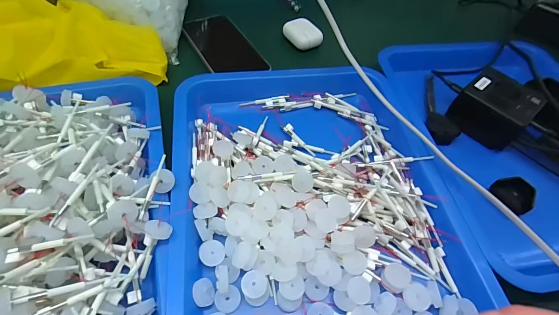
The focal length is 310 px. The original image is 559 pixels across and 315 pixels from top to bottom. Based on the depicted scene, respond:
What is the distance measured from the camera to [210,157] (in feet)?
1.051

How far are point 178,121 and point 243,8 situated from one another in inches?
12.03

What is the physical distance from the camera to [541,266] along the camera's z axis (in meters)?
0.261

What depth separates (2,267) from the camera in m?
0.210

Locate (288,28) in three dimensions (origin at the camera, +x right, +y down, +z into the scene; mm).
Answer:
(14, -193, 467)

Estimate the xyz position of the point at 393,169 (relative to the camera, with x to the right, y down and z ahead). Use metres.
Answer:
(0.118, 0.012, 0.321)

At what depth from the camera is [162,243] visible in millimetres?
253

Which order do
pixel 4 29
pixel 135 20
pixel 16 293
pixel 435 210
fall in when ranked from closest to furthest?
pixel 16 293 < pixel 435 210 < pixel 4 29 < pixel 135 20

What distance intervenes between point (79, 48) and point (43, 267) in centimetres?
26.9

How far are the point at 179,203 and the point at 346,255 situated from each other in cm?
15.3

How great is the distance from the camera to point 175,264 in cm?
24.5

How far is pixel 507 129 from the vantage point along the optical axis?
347 millimetres

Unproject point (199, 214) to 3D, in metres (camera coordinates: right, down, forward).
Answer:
(-0.071, 0.050, 0.277)

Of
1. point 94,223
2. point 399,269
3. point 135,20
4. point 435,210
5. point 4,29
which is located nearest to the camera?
point 94,223

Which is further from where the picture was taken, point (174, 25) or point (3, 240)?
point (174, 25)

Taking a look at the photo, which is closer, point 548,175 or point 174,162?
point 174,162

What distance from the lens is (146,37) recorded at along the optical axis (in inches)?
15.53

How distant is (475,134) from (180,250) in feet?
1.158

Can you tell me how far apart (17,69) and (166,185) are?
0.723 feet

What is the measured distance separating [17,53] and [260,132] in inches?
10.76

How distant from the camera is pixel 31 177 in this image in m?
0.228

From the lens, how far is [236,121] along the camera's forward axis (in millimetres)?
367

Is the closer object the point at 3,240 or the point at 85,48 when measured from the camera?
the point at 3,240
